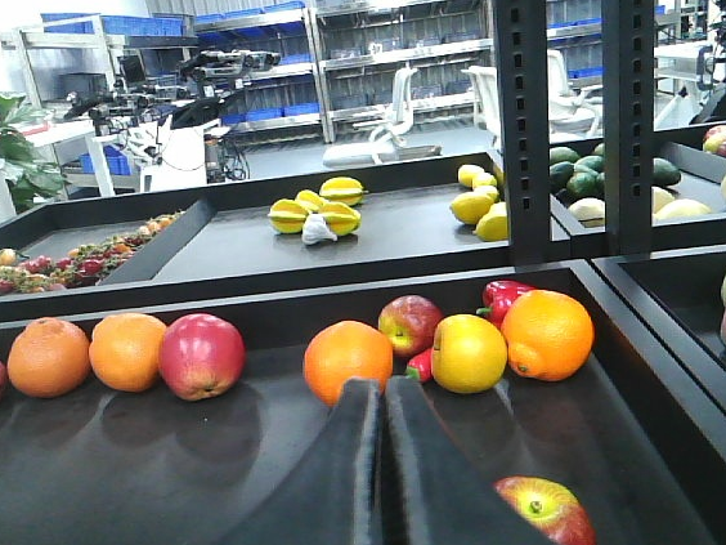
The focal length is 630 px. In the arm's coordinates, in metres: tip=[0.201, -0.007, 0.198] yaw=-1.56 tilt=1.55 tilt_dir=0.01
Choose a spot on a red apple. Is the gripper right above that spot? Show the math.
Red apple: pixel (552, 513)
Spot straight below the gripper: below the picture
Gap right in the picture ≈ 0.083 m
Gap up in the picture ≈ 0.202 m
Picture right, in the arm's axes = (cos(yaw), sin(yaw)) = (cos(-1.56), sin(-1.56)) = (0.011, -1.000)
Picture up, in the arm's axes = (-sin(yaw), cos(yaw)) = (1.000, 0.011)
Move = gap right × picture right + gap up × picture up = 0.083 × (0.011, -1.000) + 0.202 × (1.000, 0.011) = (0.203, -0.081) m
Goal = tip + move = (0.201, -0.007) + (0.203, -0.081) = (0.404, -0.088) m
Length of the move = √(0.203² + (-0.081)²) = 0.219 m
Lined up (within 0.02 m)? 0.219 ≥ 0.02, so no
